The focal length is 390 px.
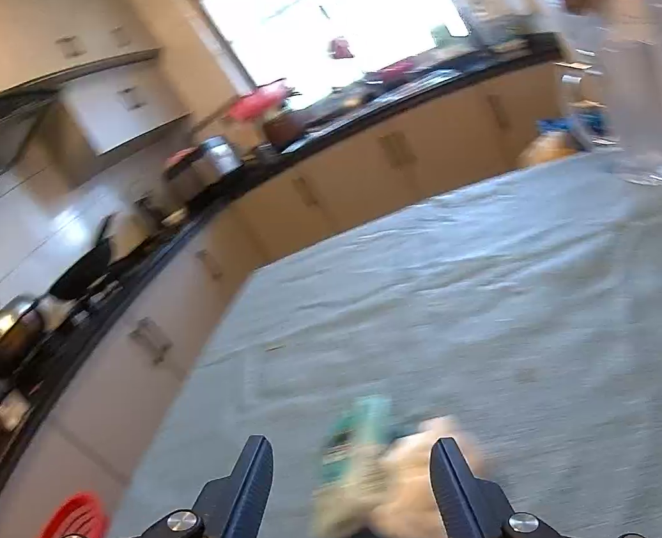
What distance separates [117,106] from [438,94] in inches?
55.15

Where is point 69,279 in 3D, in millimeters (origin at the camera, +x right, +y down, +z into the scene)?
(-881, -7, 1113)

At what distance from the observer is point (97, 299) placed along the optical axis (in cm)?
111.4

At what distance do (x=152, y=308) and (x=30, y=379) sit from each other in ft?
1.496

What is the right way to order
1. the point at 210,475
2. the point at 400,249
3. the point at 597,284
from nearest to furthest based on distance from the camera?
1. the point at 597,284
2. the point at 210,475
3. the point at 400,249

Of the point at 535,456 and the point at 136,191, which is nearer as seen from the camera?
the point at 535,456

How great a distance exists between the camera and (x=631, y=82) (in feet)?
0.920

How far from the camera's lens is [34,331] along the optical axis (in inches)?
36.75

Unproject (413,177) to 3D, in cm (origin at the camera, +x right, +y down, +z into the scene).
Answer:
(30.4, -35.0, 143.0)

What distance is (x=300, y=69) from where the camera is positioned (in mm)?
1881

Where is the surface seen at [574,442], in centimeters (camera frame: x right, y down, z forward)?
(13.0, 8.6, 16.3)

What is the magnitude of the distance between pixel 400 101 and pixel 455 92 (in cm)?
19.7

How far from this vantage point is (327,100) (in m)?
1.874

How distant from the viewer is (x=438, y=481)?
0.098 m

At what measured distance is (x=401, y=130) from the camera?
1.351 metres

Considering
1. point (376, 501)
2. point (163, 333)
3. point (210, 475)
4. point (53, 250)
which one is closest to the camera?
point (376, 501)

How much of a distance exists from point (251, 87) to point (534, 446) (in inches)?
86.06

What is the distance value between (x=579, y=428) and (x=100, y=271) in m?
1.416

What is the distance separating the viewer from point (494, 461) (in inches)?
7.16

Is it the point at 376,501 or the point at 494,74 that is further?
the point at 494,74

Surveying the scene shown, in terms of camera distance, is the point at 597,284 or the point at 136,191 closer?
the point at 597,284

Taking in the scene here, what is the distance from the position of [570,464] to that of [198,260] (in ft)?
4.549

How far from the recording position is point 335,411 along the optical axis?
0.282 metres
